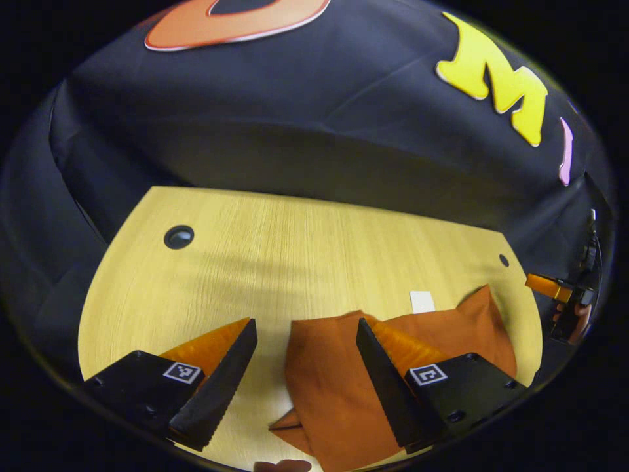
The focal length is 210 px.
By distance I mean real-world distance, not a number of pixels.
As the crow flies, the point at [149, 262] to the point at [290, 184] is 29 centimetres.
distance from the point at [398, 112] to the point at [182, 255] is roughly 40 centimetres
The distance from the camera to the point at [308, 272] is 28 centimetres.
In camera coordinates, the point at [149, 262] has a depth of 23 centimetres.
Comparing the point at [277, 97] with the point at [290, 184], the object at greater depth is the point at [290, 184].
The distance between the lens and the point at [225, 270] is 25 centimetres.
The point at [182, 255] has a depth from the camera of 25 centimetres.
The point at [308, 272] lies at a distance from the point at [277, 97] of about 28 centimetres.
